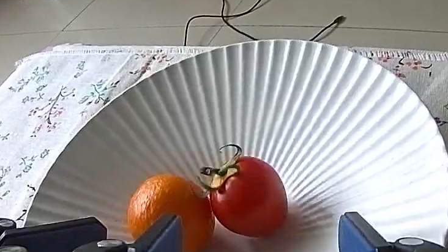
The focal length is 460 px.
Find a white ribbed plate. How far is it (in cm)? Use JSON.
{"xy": [350, 140], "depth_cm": 21.7}
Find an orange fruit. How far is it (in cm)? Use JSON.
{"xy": [163, 193], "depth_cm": 19.6}
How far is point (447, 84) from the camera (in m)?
0.257
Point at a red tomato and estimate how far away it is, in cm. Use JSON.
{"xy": [248, 199], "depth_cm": 19.9}
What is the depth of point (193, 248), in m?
0.206
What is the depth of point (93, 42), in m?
1.178
